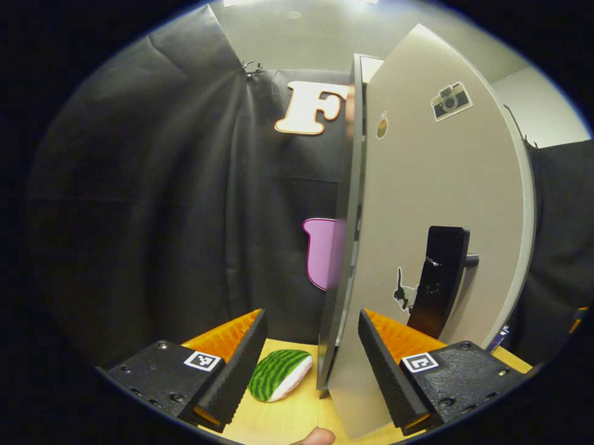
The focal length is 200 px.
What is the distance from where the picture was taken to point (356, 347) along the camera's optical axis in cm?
23.1

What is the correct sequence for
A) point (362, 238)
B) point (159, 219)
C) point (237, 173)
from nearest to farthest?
point (362, 238)
point (159, 219)
point (237, 173)

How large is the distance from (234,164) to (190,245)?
0.343 meters

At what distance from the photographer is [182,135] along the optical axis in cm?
42.1

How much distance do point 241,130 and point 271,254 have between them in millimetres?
537

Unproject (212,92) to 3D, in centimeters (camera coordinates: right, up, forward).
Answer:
(-29.1, 48.3, 47.1)

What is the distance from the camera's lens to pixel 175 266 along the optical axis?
17.93 inches

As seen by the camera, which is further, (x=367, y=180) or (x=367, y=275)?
(x=367, y=180)

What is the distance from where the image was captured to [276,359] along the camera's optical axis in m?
0.457

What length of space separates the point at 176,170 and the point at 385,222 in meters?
0.506

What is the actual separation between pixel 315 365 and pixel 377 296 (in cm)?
57.2

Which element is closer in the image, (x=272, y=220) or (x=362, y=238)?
(x=362, y=238)

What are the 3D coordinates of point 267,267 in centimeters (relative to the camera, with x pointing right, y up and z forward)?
(-10.8, -18.3, 69.2)

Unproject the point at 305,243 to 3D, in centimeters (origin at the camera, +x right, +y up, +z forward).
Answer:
(3.0, -8.1, 67.4)

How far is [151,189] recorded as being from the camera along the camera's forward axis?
36.4cm

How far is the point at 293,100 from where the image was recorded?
631mm

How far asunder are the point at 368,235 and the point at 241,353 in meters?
0.232

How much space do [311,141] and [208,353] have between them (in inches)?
27.36

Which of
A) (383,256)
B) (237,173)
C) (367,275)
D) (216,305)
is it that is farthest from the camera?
(237,173)

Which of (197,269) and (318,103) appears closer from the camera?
(197,269)

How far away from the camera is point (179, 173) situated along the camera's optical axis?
1.486 feet

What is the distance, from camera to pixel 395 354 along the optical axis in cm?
6.8

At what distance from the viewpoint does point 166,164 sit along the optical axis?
1.291 ft
